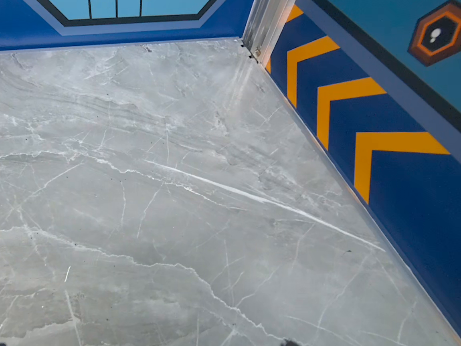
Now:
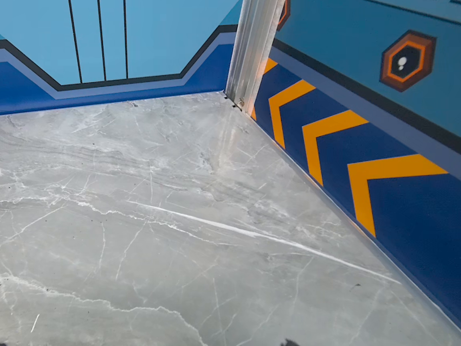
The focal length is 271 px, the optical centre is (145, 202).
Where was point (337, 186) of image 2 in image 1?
[342, 153]
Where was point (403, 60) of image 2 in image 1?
[436, 32]
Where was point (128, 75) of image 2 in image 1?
[142, 13]
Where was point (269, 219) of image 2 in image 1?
[278, 186]
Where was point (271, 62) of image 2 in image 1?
[297, 10]
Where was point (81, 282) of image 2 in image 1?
[106, 239]
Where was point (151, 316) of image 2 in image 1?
[170, 271]
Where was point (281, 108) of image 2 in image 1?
[299, 64]
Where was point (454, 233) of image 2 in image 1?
[440, 209]
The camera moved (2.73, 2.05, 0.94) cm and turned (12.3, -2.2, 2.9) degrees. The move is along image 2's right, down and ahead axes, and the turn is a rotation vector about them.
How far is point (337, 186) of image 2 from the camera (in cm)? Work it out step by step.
In image 1: (342, 153)
Lens distortion: small
With the camera's turn undone = (342, 153) rotated by (-12.3, 2.2, -2.9) degrees = (353, 201)
Disparity in x = 353 - 337 = 16 px
Pixels from centre = 353 - 145 = 208 px
Depth = (focal length * move right - pixels from centre * move ahead) / disparity = (271 * 2.73 - 208 * 0.94) / 16 = (739.83 - 195.52) / 16 = 544.31 / 16 = 34.0 cm
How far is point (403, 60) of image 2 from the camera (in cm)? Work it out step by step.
In image 1: (436, 32)
Lens distortion: small, but non-square pixels can throw off triangulation
Estimated depth ~ 24.8 cm
